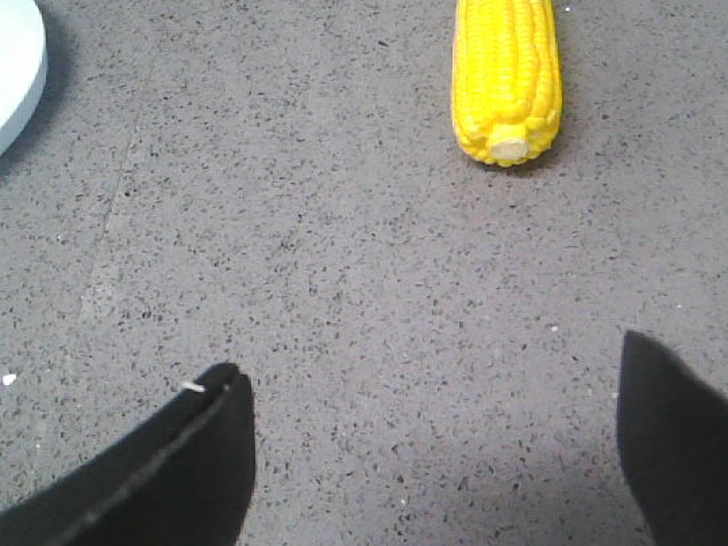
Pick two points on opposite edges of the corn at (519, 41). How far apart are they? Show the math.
Actual size ≈ 5.0 cm
Edges: (453, 41), (558, 41)
Size in pixels = 558 − 453 = 105 px
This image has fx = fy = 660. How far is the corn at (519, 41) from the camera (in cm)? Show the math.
Distance from the camera = focal length × actual size / size in pixels = 660 × 5.0 / 105 = 31.4 cm
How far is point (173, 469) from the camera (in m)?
0.084
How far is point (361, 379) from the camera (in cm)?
26.5
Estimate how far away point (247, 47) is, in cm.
36.7
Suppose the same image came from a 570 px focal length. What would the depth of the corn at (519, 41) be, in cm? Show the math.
Distance from the camera = focal length × actual size / size in pixels = 570 × 5.0 / 105 = 27.1 cm
